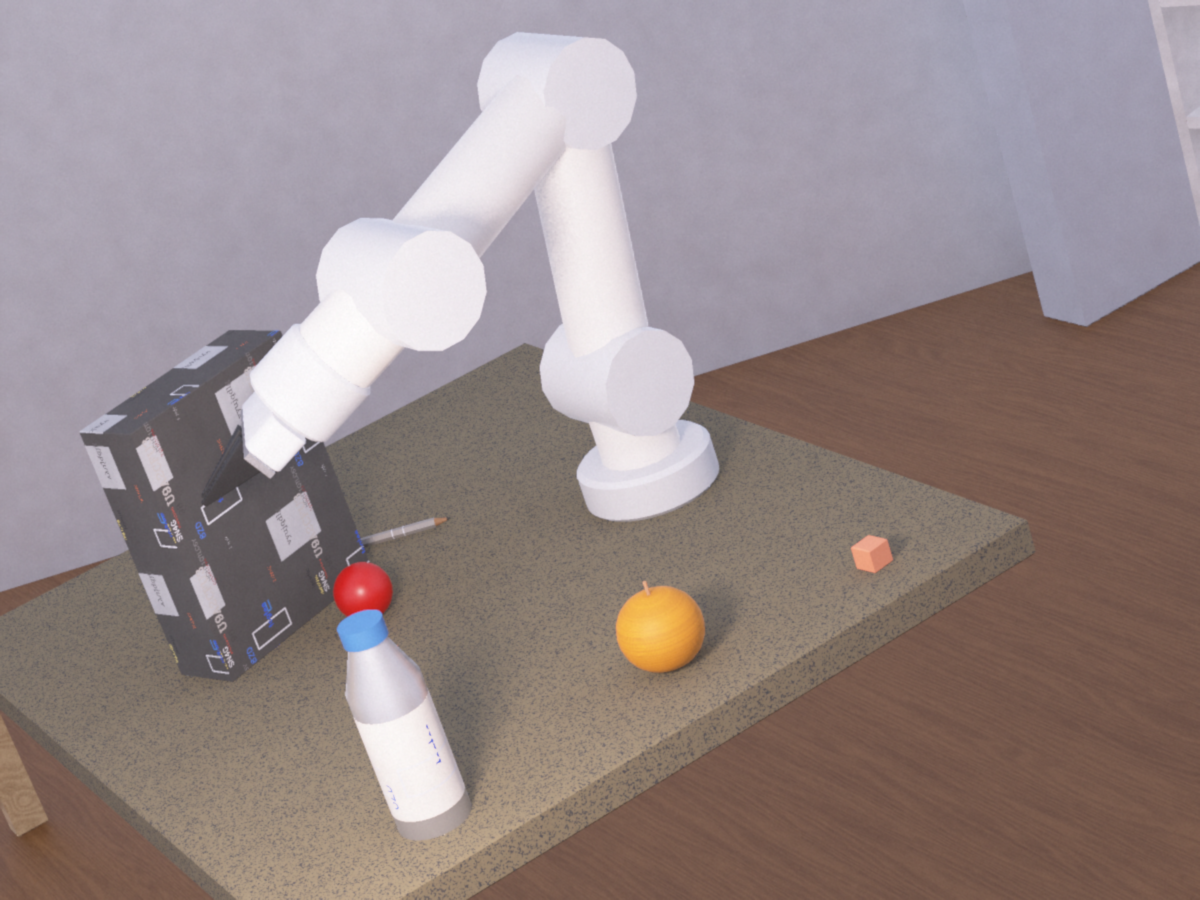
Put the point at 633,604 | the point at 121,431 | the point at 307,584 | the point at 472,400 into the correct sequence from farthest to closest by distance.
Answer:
the point at 472,400 > the point at 307,584 > the point at 121,431 > the point at 633,604

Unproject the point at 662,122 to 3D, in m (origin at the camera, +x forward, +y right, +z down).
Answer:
(4.384, 0.101, -0.530)

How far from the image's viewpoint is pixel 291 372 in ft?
6.089

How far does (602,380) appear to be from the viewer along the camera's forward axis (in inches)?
80.45

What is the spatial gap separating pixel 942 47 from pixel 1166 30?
4.146 feet

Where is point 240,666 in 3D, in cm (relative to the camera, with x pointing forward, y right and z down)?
(206.1, -27.3, 16.5)

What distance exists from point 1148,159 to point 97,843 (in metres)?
1.914

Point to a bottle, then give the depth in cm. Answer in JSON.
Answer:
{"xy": [401, 731], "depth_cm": 172.6}

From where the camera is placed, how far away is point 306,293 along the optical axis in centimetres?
445.8

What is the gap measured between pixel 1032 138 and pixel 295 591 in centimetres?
230.0

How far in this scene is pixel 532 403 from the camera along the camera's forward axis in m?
2.378

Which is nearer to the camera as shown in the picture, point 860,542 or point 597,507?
point 860,542

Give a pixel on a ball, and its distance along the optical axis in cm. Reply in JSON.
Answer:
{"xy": [362, 589], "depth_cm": 205.4}

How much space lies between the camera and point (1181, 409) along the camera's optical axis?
389.8 cm

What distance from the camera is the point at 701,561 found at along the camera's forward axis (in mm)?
2000

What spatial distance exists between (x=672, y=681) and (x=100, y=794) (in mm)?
458

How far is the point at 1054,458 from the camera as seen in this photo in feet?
12.729

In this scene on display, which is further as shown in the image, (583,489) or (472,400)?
(472,400)

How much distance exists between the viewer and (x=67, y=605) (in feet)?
7.502
